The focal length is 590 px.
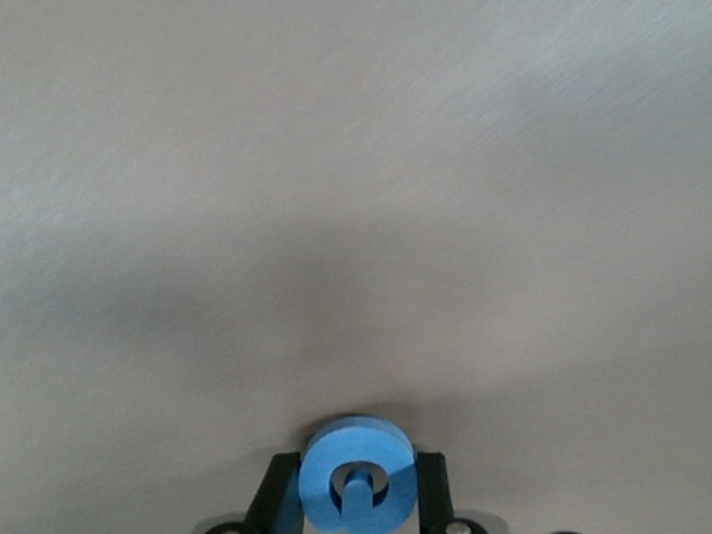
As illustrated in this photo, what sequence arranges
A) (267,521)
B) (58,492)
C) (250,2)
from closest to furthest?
1. (267,521)
2. (250,2)
3. (58,492)

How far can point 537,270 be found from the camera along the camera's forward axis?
157 millimetres

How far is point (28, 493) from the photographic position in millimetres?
175

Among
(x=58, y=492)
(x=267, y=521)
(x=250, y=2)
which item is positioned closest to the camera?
(x=267, y=521)

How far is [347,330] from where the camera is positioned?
0.16m

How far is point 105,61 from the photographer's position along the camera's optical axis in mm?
154

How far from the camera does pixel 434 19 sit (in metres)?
0.15

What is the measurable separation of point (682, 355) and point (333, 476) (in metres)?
0.10

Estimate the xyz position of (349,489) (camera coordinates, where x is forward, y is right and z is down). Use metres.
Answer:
(0.149, -0.002, 0.056)

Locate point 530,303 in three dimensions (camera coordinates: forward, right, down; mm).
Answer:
(159, 48, 10)

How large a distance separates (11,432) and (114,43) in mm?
112

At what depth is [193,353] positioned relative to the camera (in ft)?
0.54

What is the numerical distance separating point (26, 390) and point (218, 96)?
0.10 meters

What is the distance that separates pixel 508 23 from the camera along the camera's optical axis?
0.15m

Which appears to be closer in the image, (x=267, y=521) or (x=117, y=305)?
(x=267, y=521)

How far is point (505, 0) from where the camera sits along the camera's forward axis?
5.76 inches

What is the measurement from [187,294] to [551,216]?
0.329 ft

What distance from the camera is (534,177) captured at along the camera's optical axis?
0.15 metres

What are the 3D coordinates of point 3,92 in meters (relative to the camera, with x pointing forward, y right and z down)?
(0.156, -0.090, -0.045)

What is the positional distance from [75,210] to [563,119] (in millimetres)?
131

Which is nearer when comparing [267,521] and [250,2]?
[267,521]

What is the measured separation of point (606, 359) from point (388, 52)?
102mm
